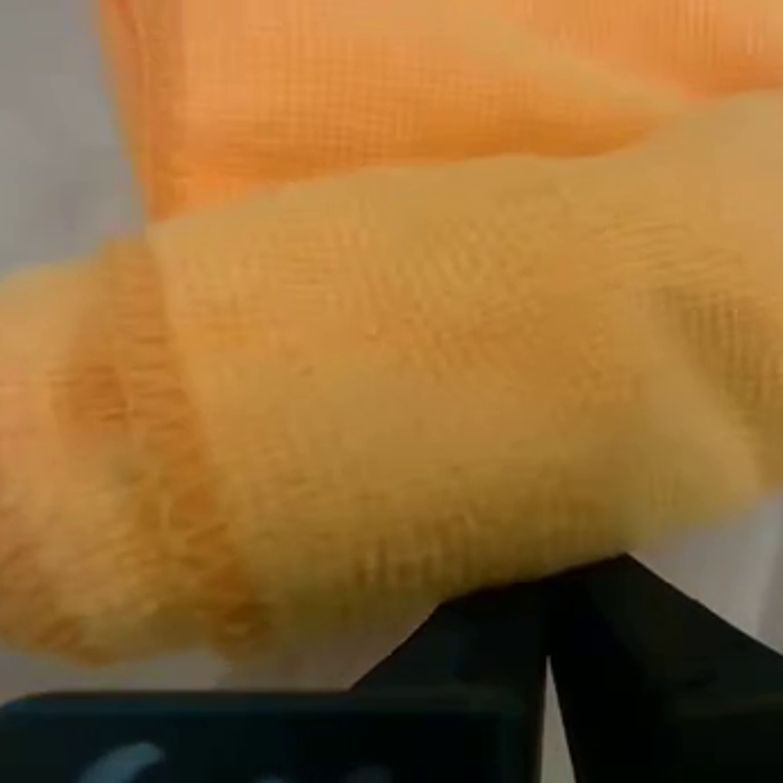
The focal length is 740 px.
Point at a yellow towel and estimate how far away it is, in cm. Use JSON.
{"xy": [385, 390], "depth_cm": 8.7}
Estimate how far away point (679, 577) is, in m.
0.135
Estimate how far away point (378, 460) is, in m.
0.084
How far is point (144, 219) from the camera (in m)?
0.113
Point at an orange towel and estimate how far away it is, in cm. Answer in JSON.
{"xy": [278, 89], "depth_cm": 11.6}
